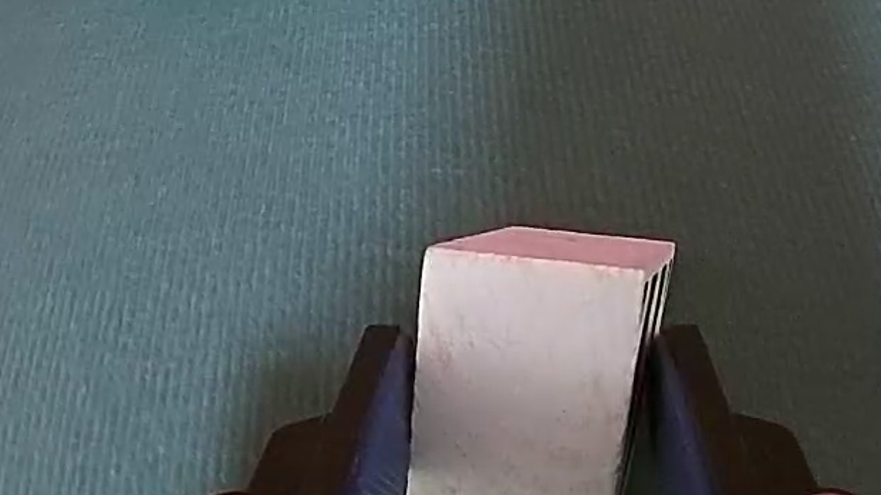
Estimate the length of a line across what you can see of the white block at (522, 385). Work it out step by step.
Physical size ≈ 3.0 cm
Edge pixels: (416, 366), (632, 406)
Size in pixels = √((632 − 416)² + (406 − 366)²) = 220 px
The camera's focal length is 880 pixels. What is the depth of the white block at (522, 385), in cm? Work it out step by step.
Depth = focal length × physical size / size in pixels = 880 × 3.0 / 220 = 12.0 cm
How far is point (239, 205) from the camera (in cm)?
16.1
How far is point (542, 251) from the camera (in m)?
0.121
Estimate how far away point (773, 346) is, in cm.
13.9
